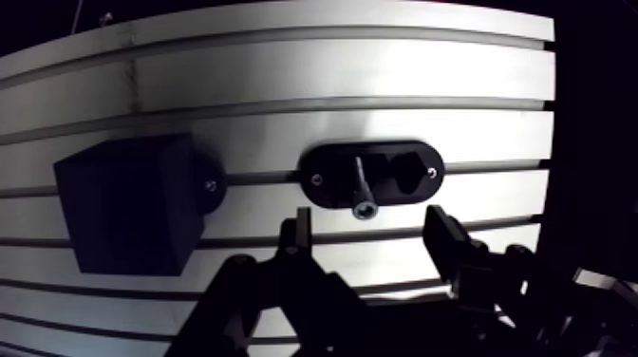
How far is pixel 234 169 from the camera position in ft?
0.843

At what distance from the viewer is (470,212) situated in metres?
0.271

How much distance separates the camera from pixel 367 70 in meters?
0.240

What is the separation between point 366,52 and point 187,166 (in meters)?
0.143

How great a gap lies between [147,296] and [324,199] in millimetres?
181

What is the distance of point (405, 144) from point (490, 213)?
101 mm

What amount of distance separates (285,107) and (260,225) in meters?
0.088

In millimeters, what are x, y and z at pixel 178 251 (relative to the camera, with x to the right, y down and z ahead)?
(-75, 40, 202)

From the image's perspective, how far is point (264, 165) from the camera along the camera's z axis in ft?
0.842

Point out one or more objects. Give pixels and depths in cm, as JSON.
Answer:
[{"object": "black oval holder", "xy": [328, 176], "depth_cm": 24.7}, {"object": "dark cube-shaped block", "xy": [128, 214], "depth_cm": 19.1}, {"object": "slotted table", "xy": [380, 75], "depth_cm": 24.0}]

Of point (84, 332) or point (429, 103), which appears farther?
point (84, 332)

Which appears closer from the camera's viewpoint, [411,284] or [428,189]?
[428,189]

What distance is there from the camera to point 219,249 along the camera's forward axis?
27.7 centimetres

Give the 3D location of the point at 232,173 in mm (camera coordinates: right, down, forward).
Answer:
(-53, -7, 262)

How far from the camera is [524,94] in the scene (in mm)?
245

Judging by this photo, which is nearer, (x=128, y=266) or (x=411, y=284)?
(x=128, y=266)

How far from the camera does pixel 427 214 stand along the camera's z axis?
0.169m

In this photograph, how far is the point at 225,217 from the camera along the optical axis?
0.268 meters
